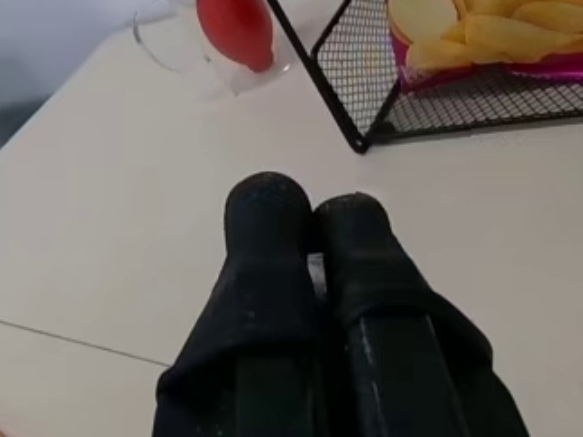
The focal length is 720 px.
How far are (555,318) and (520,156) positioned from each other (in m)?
0.096

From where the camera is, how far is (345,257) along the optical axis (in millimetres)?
85

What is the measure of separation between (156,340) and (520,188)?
194 mm

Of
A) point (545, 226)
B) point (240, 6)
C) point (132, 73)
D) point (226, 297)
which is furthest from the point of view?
point (132, 73)

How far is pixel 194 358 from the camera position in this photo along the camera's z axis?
0.067 m

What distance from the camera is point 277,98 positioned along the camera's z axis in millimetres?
502

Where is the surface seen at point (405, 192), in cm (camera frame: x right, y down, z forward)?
(5.6, -1.4, 35.9)

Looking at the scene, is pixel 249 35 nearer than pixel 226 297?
No

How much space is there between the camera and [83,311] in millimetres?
423

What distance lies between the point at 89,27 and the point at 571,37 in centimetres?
68.6

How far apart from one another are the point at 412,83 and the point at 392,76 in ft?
0.170

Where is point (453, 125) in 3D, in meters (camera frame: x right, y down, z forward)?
(0.081, -0.048, 0.365)

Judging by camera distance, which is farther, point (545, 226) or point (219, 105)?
point (219, 105)

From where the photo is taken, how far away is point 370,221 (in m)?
0.095

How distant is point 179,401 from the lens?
0.067 metres

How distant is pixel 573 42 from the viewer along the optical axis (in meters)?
0.324

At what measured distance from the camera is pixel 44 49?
95.3cm

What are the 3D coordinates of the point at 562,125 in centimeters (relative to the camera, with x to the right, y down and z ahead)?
(12.5, -4.4, 33.7)

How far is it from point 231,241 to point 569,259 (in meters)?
0.225

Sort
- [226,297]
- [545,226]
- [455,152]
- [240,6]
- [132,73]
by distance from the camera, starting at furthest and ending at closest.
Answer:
[132,73]
[240,6]
[455,152]
[545,226]
[226,297]

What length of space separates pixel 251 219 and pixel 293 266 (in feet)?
0.043

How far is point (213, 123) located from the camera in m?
0.523

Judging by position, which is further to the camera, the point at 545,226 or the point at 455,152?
the point at 455,152
